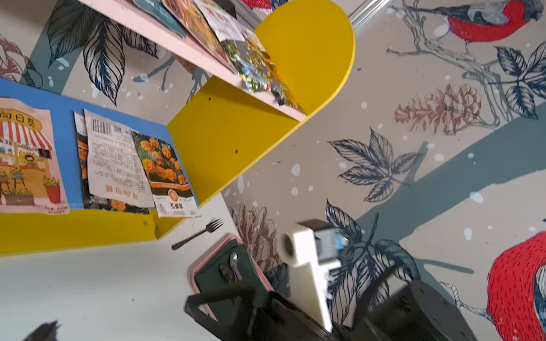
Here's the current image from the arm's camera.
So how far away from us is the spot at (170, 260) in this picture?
About 65.0 centimeters.
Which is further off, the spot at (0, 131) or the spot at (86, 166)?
The spot at (86, 166) is more distant.
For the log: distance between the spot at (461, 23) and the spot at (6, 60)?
About 100.3 centimeters apart.
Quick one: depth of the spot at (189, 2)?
33.7 centimeters or so.
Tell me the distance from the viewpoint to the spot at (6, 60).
It's 48.7 centimeters away.
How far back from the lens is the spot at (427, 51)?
Close to 84.4 centimeters.
